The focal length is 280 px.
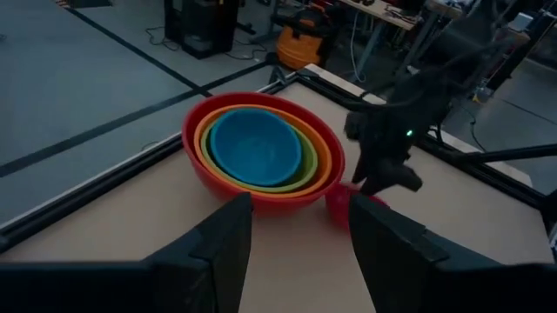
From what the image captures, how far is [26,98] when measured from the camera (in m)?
1.78

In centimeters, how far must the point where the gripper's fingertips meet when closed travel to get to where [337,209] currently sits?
39.2

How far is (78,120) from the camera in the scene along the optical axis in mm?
1767

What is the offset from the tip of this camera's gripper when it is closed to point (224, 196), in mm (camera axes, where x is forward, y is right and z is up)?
(284, -89, -34)

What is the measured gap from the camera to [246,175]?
0.47 metres

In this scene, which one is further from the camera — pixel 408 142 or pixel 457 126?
pixel 457 126

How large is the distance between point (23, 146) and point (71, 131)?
236mm

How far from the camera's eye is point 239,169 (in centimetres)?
47.2

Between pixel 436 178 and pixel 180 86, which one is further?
pixel 180 86

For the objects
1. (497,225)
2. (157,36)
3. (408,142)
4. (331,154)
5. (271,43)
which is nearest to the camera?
(408,142)

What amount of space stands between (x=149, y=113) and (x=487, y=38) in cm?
201.6

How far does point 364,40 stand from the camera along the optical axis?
3588 millimetres

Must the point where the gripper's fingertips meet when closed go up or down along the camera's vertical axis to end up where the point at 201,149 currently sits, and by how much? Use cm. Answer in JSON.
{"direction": "up", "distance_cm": 3.4}

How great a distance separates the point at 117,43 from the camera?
258.2 centimetres

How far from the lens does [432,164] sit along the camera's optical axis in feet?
2.41

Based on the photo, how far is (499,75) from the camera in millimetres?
3729

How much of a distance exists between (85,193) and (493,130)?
3.79 meters

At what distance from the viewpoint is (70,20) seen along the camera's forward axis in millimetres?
2660

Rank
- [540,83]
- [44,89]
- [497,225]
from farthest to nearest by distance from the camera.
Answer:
[540,83], [44,89], [497,225]

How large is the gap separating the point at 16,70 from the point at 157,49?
1.07 meters

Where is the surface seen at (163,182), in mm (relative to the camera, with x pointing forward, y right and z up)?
(473, -198, -39)

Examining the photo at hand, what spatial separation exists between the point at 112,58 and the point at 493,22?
8.846 feet

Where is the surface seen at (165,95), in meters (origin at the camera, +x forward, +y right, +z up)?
(2.184, -0.893, 0.499)

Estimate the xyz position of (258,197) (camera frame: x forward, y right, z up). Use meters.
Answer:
(0.369, -0.029, -0.050)

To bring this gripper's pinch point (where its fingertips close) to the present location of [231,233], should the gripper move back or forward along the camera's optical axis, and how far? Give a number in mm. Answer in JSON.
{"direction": "back", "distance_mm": 36}

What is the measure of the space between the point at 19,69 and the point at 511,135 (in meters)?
4.58

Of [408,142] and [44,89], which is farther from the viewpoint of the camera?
[44,89]
